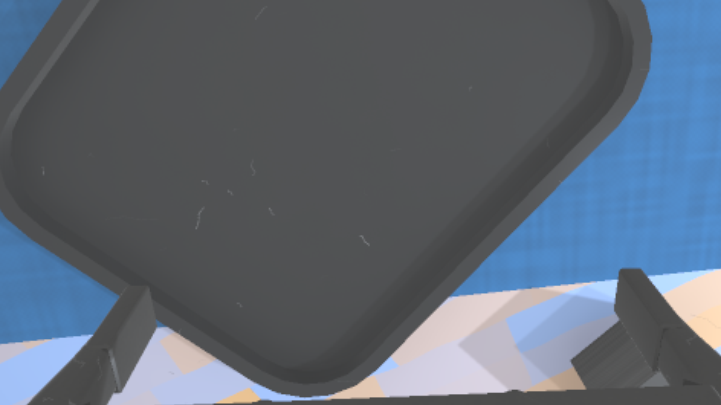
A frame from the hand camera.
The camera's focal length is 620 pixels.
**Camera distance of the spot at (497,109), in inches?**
10.0 in

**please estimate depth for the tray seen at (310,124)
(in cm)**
25.6 cm

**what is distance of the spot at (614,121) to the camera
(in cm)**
24.8 cm

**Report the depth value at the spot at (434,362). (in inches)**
11.9 in

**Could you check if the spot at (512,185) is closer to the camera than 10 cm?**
No

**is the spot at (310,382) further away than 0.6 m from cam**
No

